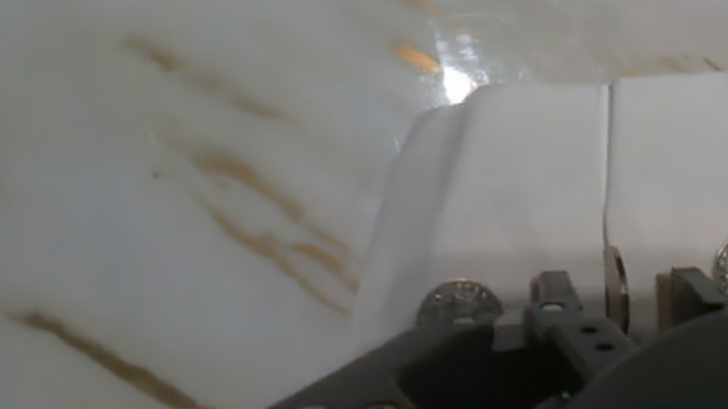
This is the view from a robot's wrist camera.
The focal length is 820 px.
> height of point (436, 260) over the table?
About 4.9 cm.
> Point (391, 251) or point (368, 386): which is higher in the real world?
Point (368, 386).
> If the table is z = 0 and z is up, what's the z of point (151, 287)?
About 0.0 cm.
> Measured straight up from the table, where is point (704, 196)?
About 4.9 cm.
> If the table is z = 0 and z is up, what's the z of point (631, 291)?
About 5.1 cm.
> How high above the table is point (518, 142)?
About 5.1 cm.
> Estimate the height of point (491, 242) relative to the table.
About 5.0 cm.
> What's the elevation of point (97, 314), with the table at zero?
About 0.0 cm.
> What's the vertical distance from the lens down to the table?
About 28.3 cm.
